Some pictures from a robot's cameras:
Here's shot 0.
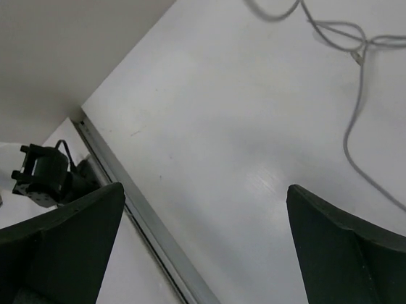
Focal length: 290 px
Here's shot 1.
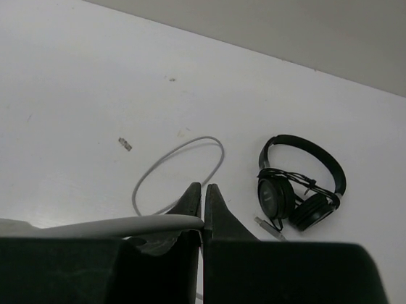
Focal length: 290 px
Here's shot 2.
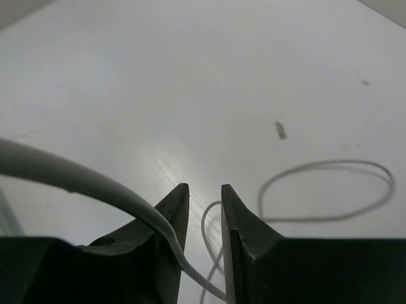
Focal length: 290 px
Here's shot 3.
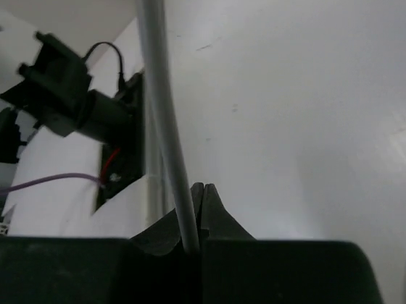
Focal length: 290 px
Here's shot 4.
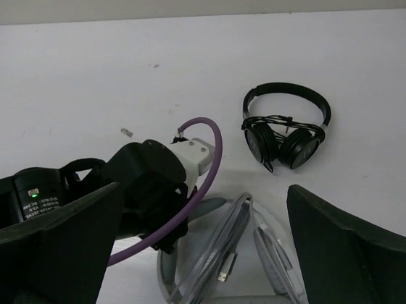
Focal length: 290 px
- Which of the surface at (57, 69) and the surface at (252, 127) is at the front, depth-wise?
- The surface at (252, 127)
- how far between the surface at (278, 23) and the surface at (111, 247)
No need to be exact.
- 24 inches
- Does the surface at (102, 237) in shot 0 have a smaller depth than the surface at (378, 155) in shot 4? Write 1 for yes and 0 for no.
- 1
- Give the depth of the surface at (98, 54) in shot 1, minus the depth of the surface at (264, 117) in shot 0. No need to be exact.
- 5 inches
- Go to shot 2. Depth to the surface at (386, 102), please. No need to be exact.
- 17 inches
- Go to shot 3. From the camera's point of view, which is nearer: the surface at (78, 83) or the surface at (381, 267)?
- The surface at (381, 267)
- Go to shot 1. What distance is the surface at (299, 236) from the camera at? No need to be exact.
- 18 inches
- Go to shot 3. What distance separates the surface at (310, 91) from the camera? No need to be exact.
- 9 inches
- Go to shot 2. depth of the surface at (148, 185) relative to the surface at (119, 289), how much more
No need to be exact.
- 14 inches
